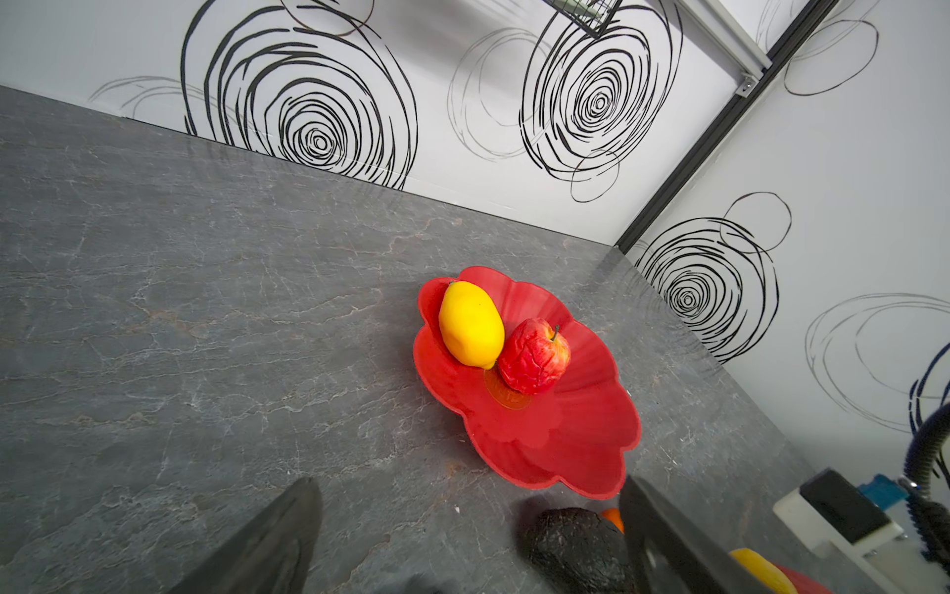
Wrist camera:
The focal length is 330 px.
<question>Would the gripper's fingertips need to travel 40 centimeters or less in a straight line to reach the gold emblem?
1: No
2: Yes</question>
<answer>2</answer>
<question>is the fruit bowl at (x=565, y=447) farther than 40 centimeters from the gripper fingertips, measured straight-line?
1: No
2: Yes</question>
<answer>1</answer>
